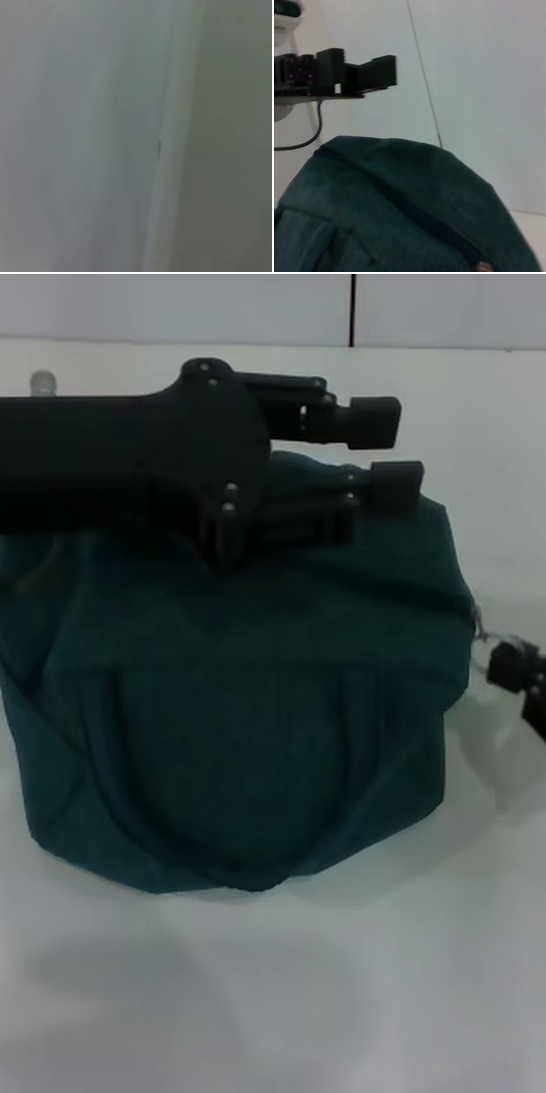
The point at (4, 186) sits 67 cm from the camera.
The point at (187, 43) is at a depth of 147 cm.
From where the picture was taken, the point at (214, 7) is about 168 cm away.
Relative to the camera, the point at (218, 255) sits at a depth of 176 cm.
